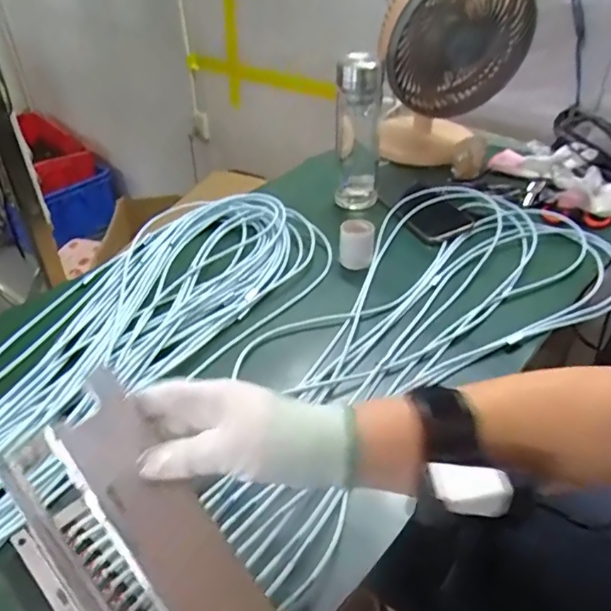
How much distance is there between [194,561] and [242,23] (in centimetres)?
156.0

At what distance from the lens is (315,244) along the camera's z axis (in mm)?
749

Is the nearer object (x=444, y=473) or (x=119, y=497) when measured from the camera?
(x=444, y=473)

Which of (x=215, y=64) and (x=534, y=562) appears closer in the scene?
(x=534, y=562)

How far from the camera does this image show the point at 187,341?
1.976 feet

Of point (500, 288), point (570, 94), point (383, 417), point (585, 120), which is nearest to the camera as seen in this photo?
point (383, 417)

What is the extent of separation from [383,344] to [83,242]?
5.120ft

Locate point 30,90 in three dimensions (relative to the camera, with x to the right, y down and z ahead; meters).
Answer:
(-1.187, -0.930, 2.388)

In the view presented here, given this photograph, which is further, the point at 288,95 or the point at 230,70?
the point at 230,70

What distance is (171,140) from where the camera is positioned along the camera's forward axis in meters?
1.981

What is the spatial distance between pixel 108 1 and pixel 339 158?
4.667 ft

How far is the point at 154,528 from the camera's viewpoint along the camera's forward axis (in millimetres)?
350

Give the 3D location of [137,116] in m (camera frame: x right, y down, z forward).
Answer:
(-0.613, -0.688, 2.012)

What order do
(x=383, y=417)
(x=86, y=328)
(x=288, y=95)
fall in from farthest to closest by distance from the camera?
(x=288, y=95) > (x=86, y=328) > (x=383, y=417)

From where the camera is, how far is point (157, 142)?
2.029m

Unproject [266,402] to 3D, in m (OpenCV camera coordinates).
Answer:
(-0.023, 0.058, 0.331)

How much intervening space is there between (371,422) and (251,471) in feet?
0.250

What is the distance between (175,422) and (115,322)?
28.1 centimetres

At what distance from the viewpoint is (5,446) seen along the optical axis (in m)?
0.486

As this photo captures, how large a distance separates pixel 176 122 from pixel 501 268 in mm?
1501

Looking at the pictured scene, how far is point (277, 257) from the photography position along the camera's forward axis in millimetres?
716

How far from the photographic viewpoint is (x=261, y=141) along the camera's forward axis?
171.7 cm

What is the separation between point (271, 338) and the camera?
0.616 m
